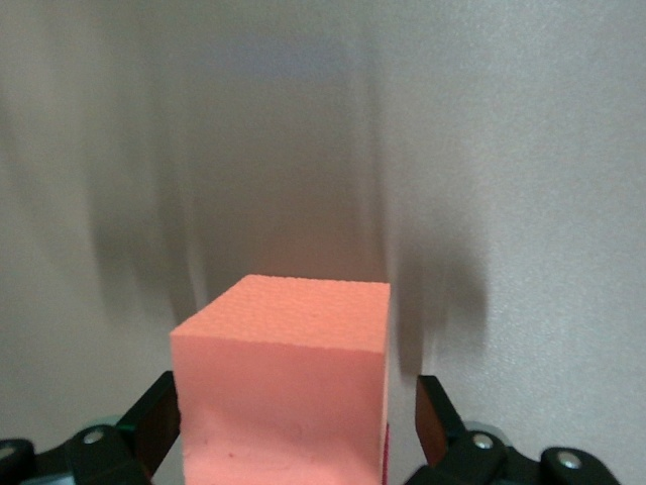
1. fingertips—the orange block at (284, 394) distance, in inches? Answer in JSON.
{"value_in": 2.5}
